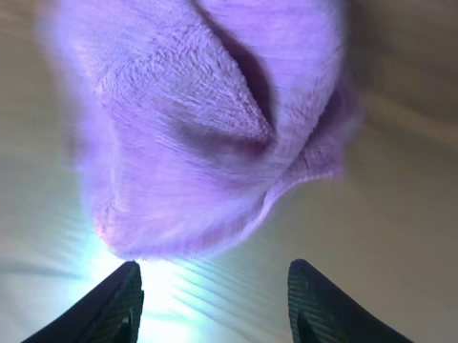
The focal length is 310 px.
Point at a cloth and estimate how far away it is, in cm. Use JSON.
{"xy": [206, 87], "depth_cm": 21.2}
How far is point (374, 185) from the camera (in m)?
0.208
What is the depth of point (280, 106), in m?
0.209
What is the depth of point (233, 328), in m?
0.234
